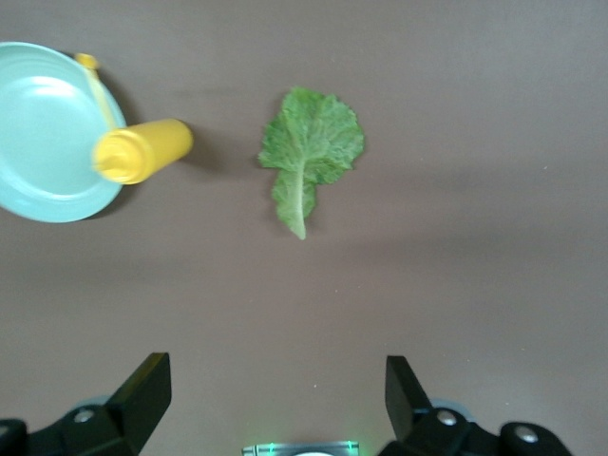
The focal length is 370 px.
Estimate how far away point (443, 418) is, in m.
0.103
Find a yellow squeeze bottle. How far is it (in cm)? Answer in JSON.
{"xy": [129, 154], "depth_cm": 29.9}
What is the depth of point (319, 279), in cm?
50.9
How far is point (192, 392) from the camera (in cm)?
57.2
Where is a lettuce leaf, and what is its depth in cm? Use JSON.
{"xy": [313, 142], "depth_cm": 43.0}
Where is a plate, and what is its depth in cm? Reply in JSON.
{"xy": [53, 125], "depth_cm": 42.6}
